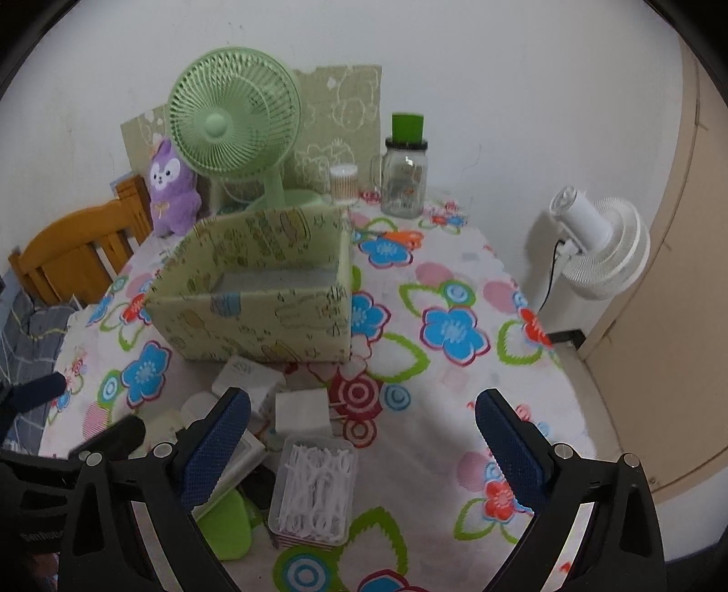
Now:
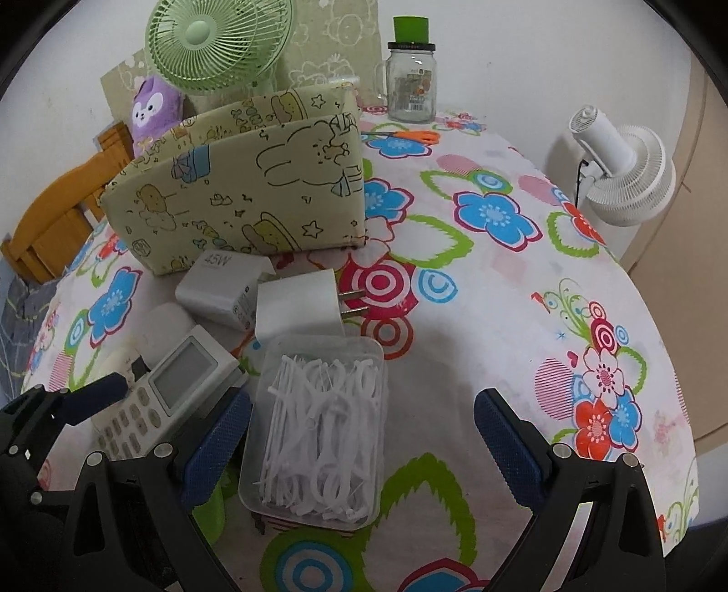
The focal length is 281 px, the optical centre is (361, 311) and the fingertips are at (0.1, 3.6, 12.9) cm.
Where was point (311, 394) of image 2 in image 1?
[310, 469]
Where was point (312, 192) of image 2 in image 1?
[313, 332]
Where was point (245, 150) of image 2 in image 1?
[267, 305]
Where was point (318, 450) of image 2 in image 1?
[313, 501]
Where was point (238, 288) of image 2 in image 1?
[261, 395]
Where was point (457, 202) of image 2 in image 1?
[425, 320]
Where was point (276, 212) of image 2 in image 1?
[287, 341]
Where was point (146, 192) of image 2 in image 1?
[188, 315]
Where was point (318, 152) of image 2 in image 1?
[318, 311]
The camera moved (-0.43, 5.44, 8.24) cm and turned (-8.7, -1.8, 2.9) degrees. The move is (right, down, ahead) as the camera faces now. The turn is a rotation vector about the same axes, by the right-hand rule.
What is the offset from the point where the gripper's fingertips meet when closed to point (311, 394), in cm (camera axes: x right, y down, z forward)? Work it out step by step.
In image 1: (310, 469)
Lens distortion: too large to triangulate
Depth ≈ 12.9 cm
Right of the camera = (x - centre x) × depth / focal length = (311 - 361) × 12.9 / 281 = -2.3 cm
Down from the camera = (y - centre y) × depth / focal length = (394 - 311) × 12.9 / 281 = 3.8 cm
From the fingertips = (right, down, depth) - fingertips = (-2.3, 3.8, 12.9) - (0.1, 3.6, 12.9) = (-2.4, 0.2, 0.0) cm
Between the fingers? maybe
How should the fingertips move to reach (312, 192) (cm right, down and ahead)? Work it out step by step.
In image 1: (313, 332)
Lens distortion: too large to triangulate
Depth ≈ 15.4 cm
Right of the camera ≈ -2.9 cm
Down from the camera ≈ -7.1 cm
From the fingertips = (right, down, depth) - fingertips = (-2.9, -7.1, 15.4) - (0.1, 3.6, 12.9) = (-3.0, -10.7, 2.5) cm
Between the fingers? no
